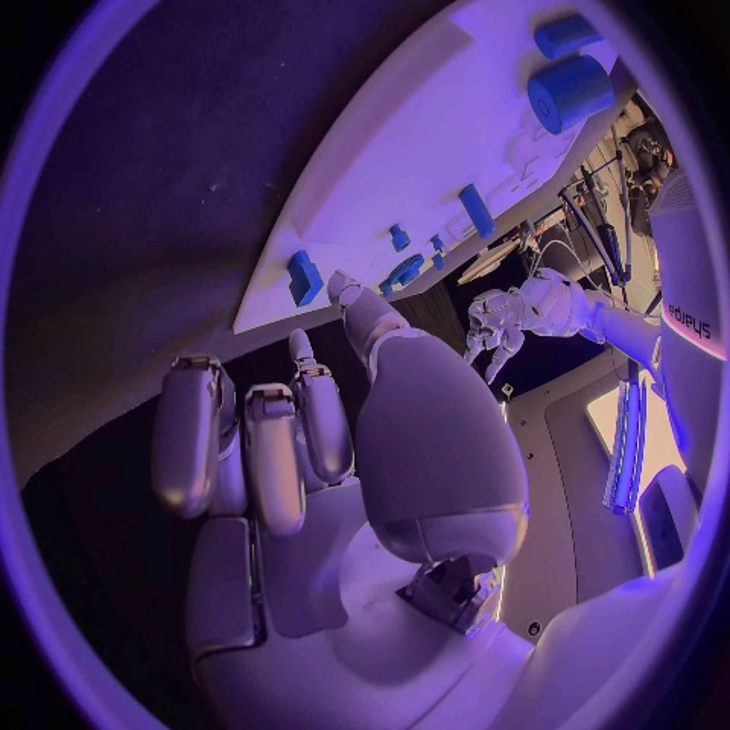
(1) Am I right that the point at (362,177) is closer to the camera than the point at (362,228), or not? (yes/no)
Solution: Yes.
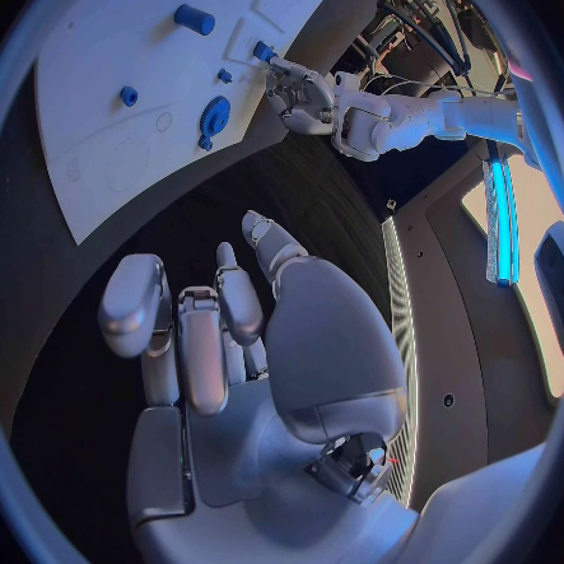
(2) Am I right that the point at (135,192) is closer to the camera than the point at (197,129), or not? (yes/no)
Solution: Yes.
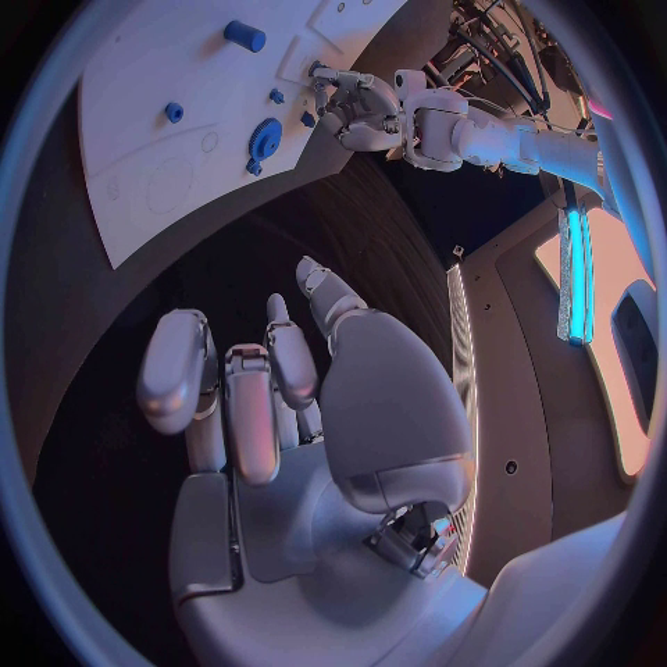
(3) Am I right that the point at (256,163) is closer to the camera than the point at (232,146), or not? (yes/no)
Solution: No.
